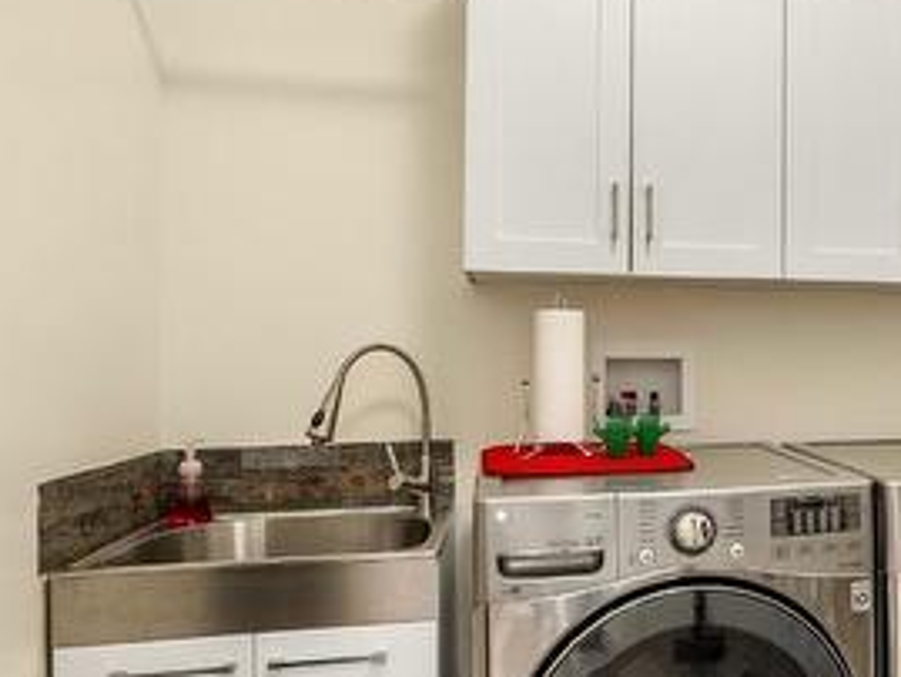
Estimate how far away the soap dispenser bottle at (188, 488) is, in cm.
178.7
